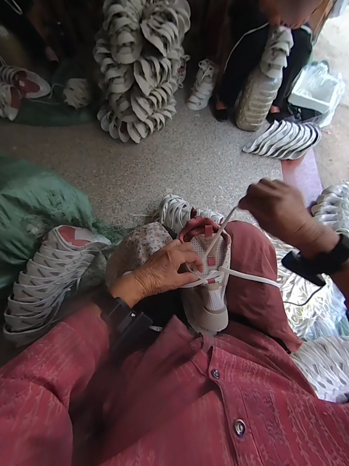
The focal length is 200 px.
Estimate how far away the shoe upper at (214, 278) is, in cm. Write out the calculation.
Edges: (208, 229), (204, 333)
Actual span ≈ 22.2 cm
Apparent span = √((208 − 204)² + (333 − 229)²) = 104 px
Distance = focal length × actual span / apparent span = 200 × 22.2 / 104 = 42.7 cm
